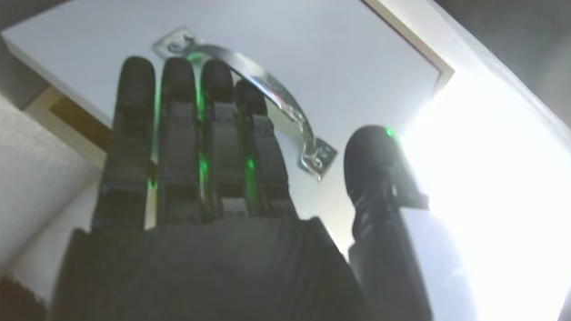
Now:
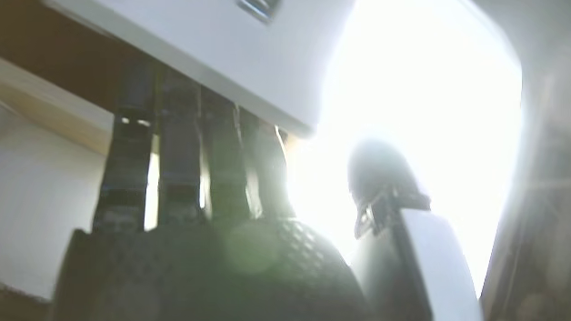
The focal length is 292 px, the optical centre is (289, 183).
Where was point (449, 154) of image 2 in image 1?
[500, 260]
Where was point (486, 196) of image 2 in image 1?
[537, 312]
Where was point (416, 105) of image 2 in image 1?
[470, 205]
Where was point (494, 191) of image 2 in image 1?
[546, 308]
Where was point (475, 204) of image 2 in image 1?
[522, 318]
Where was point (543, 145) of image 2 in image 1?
out of view
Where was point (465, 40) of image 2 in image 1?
[531, 143]
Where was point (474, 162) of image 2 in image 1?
[527, 272]
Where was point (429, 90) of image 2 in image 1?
[486, 191]
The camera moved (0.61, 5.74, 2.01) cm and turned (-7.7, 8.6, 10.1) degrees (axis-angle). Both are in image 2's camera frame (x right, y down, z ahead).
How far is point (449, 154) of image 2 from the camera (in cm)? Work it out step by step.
In image 1: (500, 260)
Lens distortion: too large to triangulate
Estimated depth ~ 51.5 cm
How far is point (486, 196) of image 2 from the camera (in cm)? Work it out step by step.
In image 1: (537, 312)
Lens distortion: too large to triangulate
Estimated depth ~ 53.5 cm
